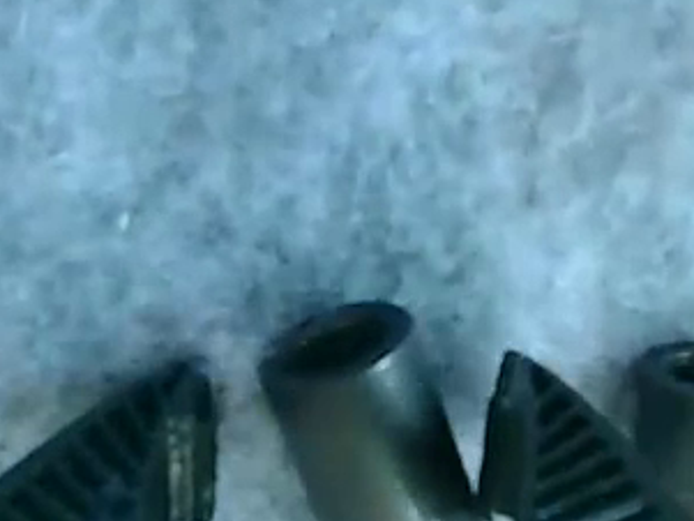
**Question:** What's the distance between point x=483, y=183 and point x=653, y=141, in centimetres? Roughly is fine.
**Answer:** Approximately 2 centimetres.

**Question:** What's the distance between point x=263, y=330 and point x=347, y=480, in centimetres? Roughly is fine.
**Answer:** Approximately 2 centimetres.

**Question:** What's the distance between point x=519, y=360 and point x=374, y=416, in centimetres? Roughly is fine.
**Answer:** Approximately 2 centimetres.

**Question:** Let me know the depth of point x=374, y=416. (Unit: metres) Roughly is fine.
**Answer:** Approximately 0.11 metres.

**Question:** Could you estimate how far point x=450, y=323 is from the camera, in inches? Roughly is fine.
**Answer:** It's roughly 5 inches from the lens.

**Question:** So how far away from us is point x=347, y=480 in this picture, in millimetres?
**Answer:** 113 millimetres.

